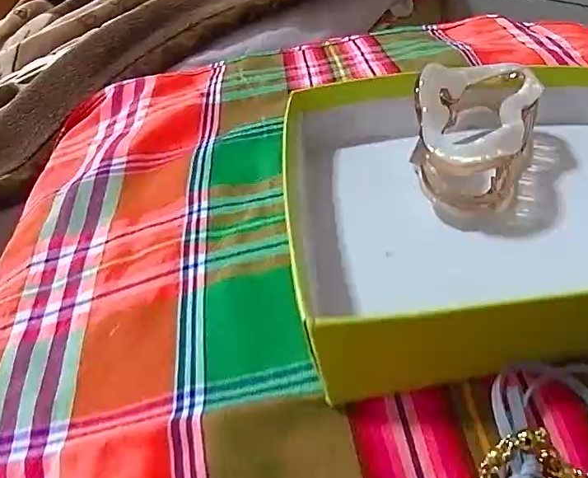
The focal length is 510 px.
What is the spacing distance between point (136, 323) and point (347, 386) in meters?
0.090

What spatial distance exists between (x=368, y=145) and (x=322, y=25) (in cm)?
41.9

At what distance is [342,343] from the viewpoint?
0.118m

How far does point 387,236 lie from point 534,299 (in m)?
0.080

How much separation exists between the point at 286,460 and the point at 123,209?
163mm

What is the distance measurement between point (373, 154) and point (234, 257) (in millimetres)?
82

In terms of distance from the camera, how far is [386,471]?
119 millimetres

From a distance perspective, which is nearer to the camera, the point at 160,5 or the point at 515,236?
the point at 515,236

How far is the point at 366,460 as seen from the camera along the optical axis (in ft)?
0.404

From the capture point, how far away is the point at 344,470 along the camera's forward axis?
0.121 m

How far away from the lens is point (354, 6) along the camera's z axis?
25.18 inches

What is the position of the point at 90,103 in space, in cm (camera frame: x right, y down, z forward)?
(-16.0, -11.3, 36.6)

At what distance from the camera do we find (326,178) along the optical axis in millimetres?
223

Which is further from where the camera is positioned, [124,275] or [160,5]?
[160,5]

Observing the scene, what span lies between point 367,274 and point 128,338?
3.48 inches

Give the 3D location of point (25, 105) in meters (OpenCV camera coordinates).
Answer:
(-0.255, -0.141, 0.422)

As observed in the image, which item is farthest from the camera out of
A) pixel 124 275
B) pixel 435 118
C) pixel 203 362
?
pixel 124 275

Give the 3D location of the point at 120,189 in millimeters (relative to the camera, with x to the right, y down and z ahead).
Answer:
(-92, -30, 258)

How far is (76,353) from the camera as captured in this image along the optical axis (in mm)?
177

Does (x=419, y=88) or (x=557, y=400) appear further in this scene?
(x=419, y=88)

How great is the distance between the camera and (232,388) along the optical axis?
0.148 m

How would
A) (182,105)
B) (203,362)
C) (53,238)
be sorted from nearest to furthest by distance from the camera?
(203,362)
(53,238)
(182,105)

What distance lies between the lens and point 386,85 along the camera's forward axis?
23.0cm
